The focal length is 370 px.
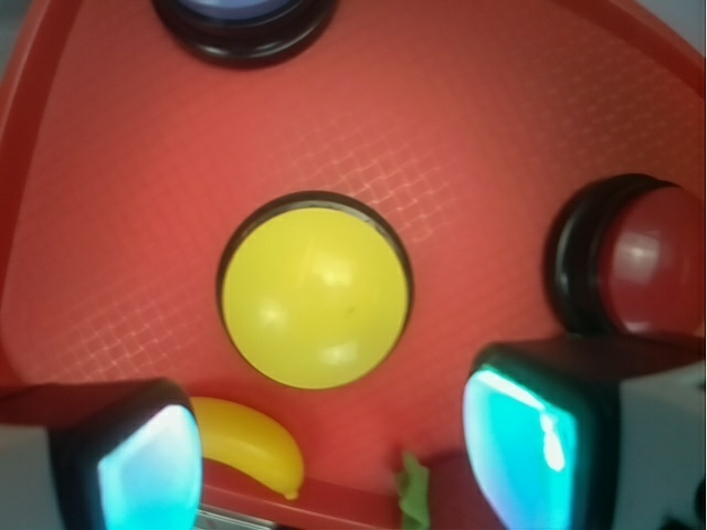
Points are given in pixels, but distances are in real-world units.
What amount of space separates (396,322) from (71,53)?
19.1 centimetres

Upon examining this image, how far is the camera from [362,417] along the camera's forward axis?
0.178 m

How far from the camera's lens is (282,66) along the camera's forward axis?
0.528 ft

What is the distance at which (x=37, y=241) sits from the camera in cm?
16.3

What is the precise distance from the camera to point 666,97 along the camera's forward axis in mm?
171

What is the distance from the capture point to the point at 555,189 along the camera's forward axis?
0.172m

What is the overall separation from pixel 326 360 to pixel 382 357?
2.2 centimetres

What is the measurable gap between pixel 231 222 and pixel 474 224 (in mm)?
114

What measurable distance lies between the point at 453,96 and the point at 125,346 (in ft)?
0.637

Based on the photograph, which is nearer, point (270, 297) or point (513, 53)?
point (270, 297)

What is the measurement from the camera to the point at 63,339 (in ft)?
0.550

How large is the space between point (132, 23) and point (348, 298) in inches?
6.26

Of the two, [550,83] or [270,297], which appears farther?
[550,83]

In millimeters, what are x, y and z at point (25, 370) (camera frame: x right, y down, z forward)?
(-155, 50, 168)

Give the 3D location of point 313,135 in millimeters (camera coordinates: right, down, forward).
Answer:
(-10, -61, 164)

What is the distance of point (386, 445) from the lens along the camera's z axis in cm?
18.0

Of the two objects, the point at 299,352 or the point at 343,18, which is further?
the point at 343,18

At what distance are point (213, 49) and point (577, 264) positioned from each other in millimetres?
183

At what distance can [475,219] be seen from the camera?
171mm

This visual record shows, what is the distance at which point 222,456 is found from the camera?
0.154m

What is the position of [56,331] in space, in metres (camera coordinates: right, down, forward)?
(-0.135, 0.030, 0.167)
